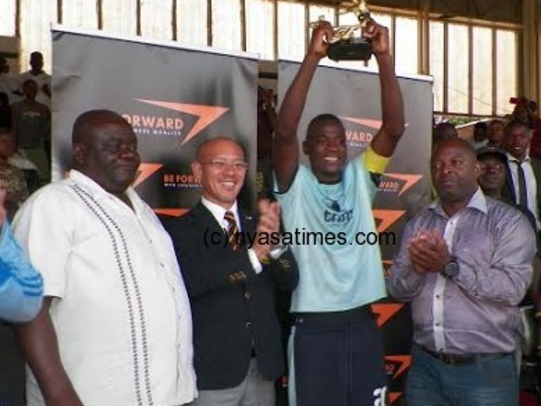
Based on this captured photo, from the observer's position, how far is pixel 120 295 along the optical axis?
2426 mm

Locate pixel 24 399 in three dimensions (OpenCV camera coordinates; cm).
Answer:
(-93, 74, 297)

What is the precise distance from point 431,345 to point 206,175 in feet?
3.68

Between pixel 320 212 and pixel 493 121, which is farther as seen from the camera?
pixel 493 121

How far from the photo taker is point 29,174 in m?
7.11

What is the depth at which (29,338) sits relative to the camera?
2200 mm

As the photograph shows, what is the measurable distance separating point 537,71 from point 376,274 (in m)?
12.8

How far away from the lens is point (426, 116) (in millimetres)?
4324

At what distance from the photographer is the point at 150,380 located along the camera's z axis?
8.08ft

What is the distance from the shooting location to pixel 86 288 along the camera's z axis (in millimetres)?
2384

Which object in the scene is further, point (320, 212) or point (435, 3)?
point (435, 3)

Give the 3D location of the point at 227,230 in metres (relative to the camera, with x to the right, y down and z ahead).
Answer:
(-0.17, 0.11, 3.12)

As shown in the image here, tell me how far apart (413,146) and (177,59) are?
1.44m

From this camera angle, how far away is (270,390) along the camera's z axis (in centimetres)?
318

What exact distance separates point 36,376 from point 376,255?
1.69 m

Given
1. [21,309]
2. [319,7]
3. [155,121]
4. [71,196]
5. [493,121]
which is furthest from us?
[319,7]

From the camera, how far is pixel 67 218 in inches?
95.0

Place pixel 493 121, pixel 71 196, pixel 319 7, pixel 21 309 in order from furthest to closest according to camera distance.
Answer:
pixel 319 7
pixel 493 121
pixel 71 196
pixel 21 309

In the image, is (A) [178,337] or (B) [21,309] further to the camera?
(A) [178,337]

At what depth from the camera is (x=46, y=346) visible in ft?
7.27

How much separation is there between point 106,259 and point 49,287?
0.65 ft

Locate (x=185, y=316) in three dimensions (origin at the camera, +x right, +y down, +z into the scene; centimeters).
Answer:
(-29, 38, 267)

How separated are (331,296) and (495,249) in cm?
69
